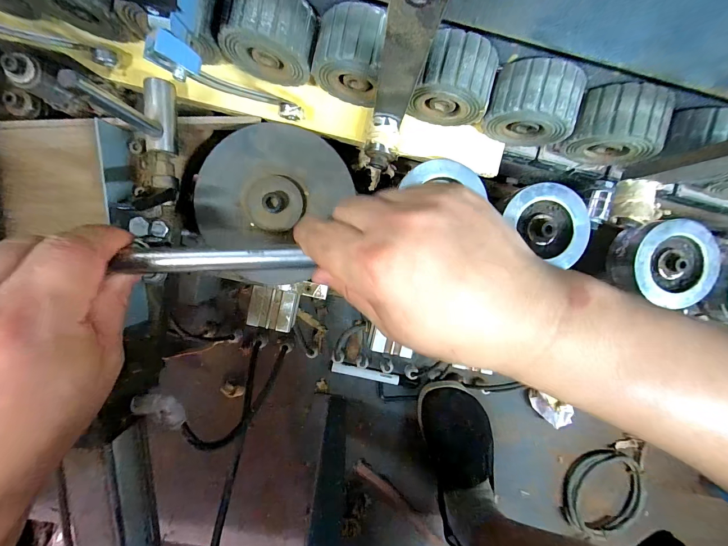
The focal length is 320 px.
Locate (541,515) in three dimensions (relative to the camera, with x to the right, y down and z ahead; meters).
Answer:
(0.305, 0.417, 0.544)

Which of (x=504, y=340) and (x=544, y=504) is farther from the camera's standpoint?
(x=544, y=504)

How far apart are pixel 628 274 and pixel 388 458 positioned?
43.7 centimetres

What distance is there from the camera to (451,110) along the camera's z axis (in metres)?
0.224

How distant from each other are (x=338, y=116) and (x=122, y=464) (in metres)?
0.312

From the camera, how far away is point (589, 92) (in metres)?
0.217

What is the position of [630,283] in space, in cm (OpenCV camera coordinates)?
(22.3, 0.9, 26.5)

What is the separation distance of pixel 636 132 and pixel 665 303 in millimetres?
147

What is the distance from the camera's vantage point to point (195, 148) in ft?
0.851

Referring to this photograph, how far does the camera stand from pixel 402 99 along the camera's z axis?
20.2cm

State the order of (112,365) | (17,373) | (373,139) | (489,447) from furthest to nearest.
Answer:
(489,447)
(373,139)
(112,365)
(17,373)

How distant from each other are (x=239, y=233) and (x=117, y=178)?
0.319 ft

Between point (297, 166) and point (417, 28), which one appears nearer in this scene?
point (417, 28)

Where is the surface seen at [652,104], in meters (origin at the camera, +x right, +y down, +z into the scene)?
(0.182, -0.106, 0.199)

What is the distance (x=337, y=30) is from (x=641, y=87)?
19.3 centimetres

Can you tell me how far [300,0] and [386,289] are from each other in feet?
0.613

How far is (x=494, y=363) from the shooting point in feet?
0.489

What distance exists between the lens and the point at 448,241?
14.2 centimetres

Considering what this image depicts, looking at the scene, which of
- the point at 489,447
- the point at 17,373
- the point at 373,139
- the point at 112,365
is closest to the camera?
the point at 17,373

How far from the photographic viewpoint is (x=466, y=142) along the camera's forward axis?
0.889 feet

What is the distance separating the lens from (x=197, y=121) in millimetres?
245

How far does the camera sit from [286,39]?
191mm
